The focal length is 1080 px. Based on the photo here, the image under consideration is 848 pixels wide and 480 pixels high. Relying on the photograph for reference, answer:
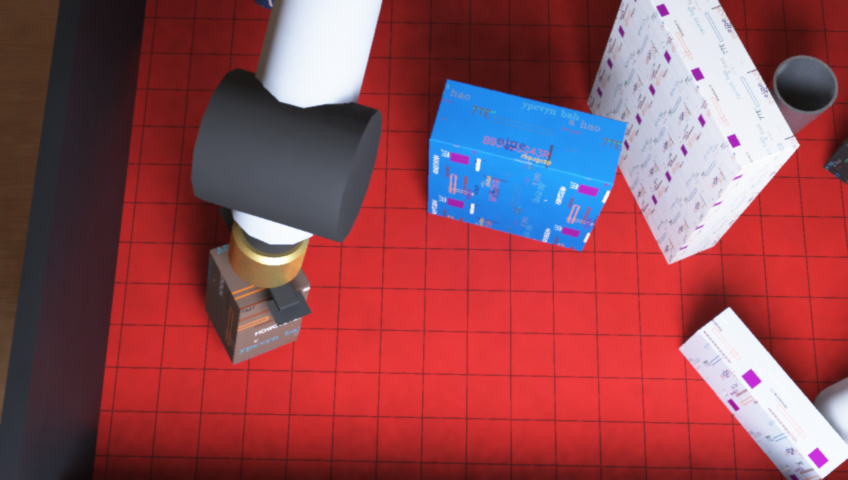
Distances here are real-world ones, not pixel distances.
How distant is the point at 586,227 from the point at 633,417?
202mm

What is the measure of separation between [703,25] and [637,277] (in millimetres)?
315

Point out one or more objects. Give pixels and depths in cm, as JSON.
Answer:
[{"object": "box", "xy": [521, 164], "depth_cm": 98.3}]

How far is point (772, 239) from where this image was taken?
116.8 centimetres

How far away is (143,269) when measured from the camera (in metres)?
1.16

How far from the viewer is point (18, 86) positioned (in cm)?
217.3

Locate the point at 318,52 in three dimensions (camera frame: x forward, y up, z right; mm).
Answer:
(826, 143, -80)

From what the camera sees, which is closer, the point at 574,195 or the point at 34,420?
the point at 34,420

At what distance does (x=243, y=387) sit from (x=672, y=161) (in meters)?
0.49

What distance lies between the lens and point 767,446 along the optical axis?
1.08 metres

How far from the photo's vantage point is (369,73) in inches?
48.33

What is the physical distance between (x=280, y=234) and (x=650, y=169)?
1.355ft

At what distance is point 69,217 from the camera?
1.00m

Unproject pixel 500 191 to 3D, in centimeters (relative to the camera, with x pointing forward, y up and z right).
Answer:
(106.0, 4.7, 7.5)

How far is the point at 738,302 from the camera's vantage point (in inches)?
45.14

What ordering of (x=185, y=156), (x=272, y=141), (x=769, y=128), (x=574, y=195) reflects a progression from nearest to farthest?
1. (x=272, y=141)
2. (x=769, y=128)
3. (x=574, y=195)
4. (x=185, y=156)

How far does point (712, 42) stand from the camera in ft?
3.05

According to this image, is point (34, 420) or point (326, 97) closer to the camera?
point (326, 97)
